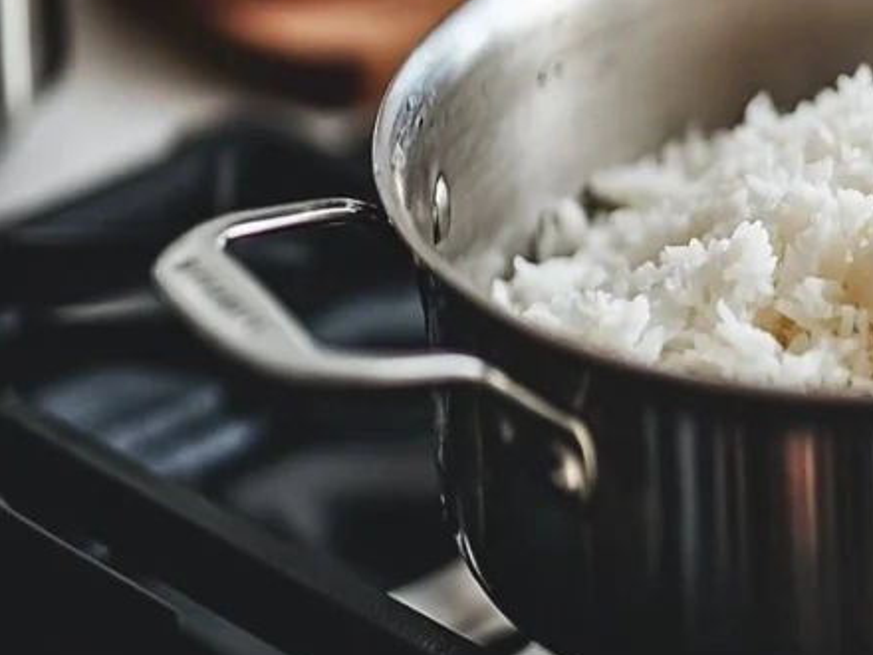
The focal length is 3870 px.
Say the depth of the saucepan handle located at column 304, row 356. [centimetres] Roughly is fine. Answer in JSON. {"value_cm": 63}
